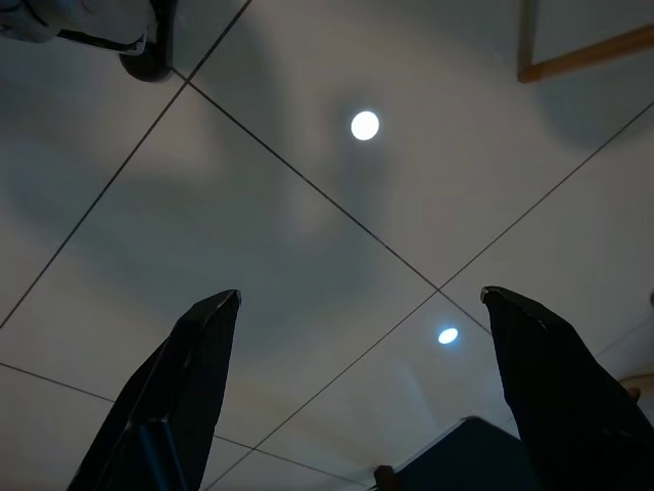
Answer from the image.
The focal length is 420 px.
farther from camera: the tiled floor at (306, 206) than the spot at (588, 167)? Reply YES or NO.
NO.

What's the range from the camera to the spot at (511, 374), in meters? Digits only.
0.097

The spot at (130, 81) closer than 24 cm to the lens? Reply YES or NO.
NO.

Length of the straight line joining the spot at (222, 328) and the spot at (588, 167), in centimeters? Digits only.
89.2

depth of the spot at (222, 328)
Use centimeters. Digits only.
9.7

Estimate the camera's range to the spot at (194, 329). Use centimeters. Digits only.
8.4

